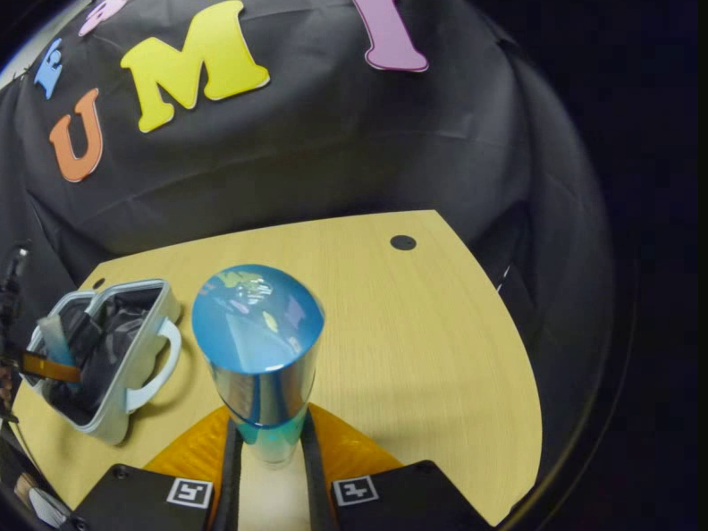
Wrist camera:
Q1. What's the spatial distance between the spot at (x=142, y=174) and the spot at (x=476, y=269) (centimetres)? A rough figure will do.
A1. Measured in 3D, the distance from the spot at (x=142, y=174) to the spot at (x=476, y=269) is 79 centimetres.

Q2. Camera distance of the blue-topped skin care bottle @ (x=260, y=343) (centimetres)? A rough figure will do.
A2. The camera is separated from the blue-topped skin care bottle @ (x=260, y=343) by 6 centimetres.

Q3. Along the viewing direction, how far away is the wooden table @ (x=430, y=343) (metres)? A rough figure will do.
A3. The wooden table @ (x=430, y=343) has a depth from the camera of 0.34 metres.

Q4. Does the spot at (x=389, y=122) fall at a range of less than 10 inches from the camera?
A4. no

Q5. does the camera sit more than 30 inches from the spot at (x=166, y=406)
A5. no

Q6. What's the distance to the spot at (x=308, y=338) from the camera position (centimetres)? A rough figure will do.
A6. From the viewpoint of this photo, the spot at (x=308, y=338) is 6 centimetres away.

